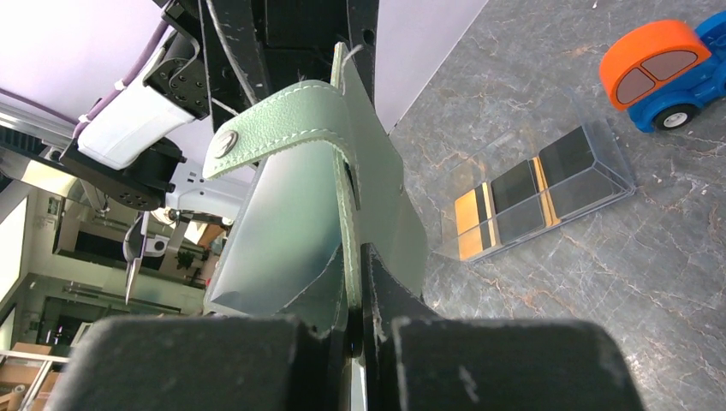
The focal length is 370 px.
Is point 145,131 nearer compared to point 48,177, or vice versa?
point 145,131

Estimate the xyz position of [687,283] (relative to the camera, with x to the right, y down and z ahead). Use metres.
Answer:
(0.232, 0.055, 0.261)

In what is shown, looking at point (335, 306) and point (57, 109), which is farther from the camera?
point (57, 109)

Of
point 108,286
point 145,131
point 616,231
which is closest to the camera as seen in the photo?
point 616,231

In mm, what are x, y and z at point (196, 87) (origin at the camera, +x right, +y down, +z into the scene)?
(-137, -99, 306)

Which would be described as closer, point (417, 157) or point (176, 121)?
point (176, 121)

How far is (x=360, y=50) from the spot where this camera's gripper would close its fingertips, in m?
0.111

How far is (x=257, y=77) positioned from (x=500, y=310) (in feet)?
1.104

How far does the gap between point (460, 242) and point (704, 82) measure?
0.857 ft

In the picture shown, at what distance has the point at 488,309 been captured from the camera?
40.1cm

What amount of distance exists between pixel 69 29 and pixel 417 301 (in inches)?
32.59

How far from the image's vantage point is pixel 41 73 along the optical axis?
69.5 cm

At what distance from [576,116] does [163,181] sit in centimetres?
50.6

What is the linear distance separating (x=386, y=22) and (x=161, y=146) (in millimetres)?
433

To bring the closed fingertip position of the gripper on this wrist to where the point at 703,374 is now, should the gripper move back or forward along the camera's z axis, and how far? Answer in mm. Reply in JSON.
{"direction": "forward", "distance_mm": 89}

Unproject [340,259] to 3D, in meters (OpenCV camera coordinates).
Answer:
(-0.007, 0.017, 0.120)

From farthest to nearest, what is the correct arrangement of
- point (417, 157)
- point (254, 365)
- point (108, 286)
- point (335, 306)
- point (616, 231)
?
point (108, 286), point (417, 157), point (616, 231), point (335, 306), point (254, 365)

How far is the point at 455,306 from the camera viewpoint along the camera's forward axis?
44.6 centimetres

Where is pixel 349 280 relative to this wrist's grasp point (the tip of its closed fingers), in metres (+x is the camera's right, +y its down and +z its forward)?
(-0.002, 0.003, -0.049)

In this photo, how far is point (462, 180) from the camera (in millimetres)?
515

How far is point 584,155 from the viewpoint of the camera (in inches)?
13.92

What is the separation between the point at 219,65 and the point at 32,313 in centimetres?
529.8

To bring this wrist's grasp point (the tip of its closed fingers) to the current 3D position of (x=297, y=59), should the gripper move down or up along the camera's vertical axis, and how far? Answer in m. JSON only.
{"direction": "up", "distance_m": 0.102}

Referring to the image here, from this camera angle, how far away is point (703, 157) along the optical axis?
278mm

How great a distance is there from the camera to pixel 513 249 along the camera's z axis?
1.316 ft

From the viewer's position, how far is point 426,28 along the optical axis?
671mm

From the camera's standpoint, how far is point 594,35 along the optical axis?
40.5cm
